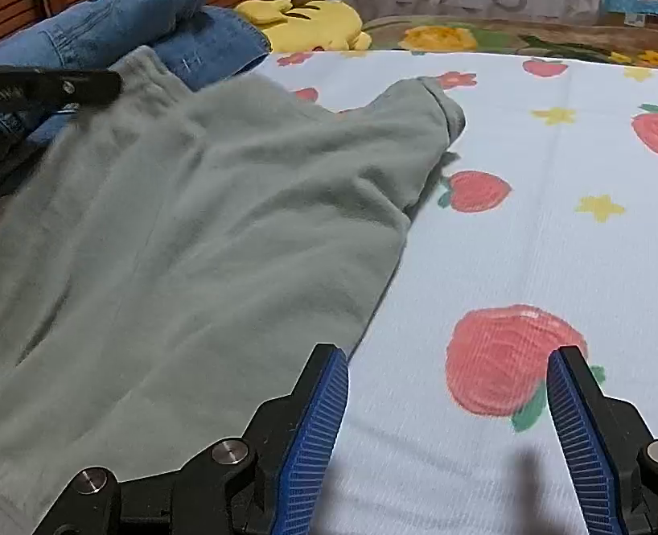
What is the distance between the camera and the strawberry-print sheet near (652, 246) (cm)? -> 17
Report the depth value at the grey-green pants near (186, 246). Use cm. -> 22
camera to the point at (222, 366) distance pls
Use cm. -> 17
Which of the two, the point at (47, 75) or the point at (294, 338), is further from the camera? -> point at (47, 75)
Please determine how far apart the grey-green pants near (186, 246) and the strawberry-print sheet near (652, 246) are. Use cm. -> 20
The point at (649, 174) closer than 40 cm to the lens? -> Yep
